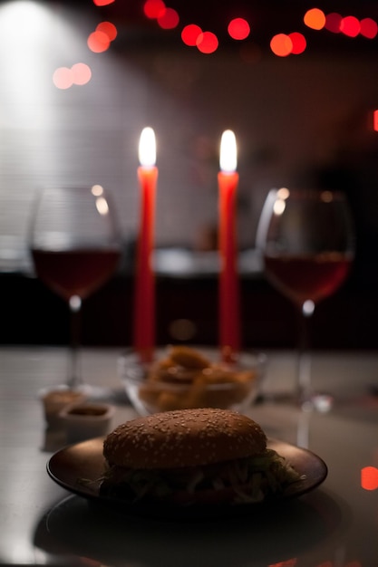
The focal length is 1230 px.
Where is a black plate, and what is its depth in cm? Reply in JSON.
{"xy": [91, 470], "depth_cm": 92.2}
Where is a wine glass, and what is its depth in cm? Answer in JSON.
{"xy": [306, 261], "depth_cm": 127.0}
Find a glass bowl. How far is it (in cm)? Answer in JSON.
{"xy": [191, 379], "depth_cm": 112.7}
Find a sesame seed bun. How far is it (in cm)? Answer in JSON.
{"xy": [183, 439], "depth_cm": 85.7}
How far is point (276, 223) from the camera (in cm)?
127.6
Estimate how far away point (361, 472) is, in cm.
100.3
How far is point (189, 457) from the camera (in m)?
0.85
